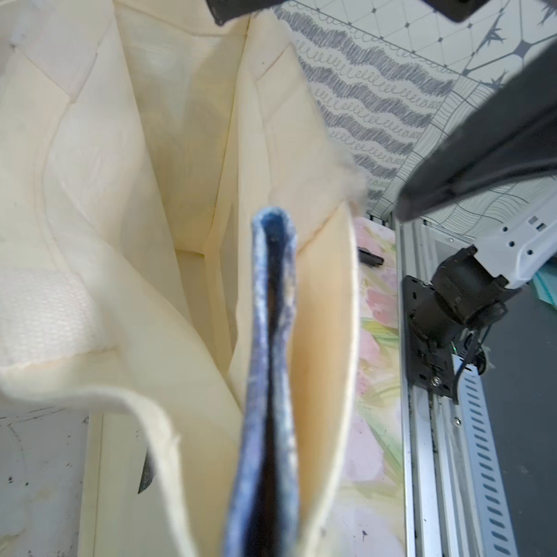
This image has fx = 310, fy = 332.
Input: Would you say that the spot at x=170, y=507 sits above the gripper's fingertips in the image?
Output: No.
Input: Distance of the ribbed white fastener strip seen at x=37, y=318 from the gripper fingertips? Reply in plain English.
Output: The gap is 7.4 centimeters.
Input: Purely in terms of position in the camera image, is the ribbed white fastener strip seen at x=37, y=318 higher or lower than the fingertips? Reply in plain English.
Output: The ribbed white fastener strip seen at x=37, y=318 is higher in the camera image.
